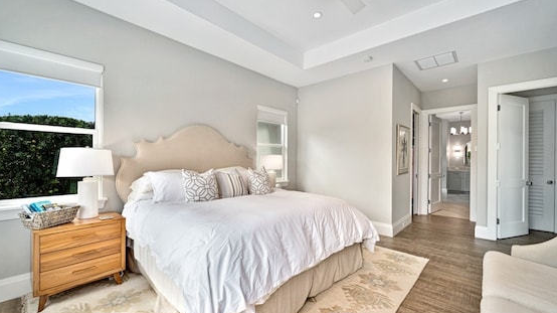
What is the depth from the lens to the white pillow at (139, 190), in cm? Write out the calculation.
Edges: (144, 174), (144, 200)
Real size parallel to the image plane ≈ 27.8 cm
Size in pixels = 200 - 174 = 26 px
Focal length ≈ 240 px
Distance from the camera = focal length · real size / size in pixels = 240 · 27.8 / 26 = 256.6 cm
